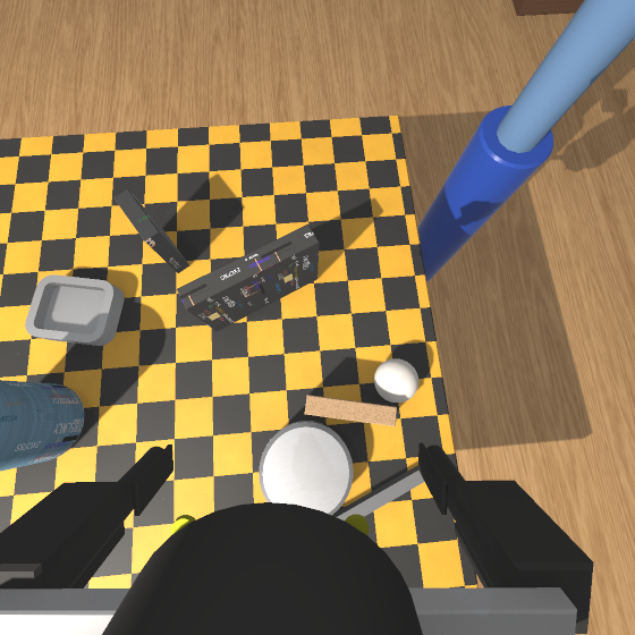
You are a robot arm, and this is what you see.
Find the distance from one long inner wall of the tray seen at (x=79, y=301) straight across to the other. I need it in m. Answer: 0.050 m
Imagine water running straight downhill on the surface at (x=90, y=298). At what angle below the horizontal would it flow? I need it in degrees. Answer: 0 deg
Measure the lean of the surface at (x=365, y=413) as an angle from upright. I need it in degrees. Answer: 90 deg
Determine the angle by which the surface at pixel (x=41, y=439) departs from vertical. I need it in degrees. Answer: 0 deg
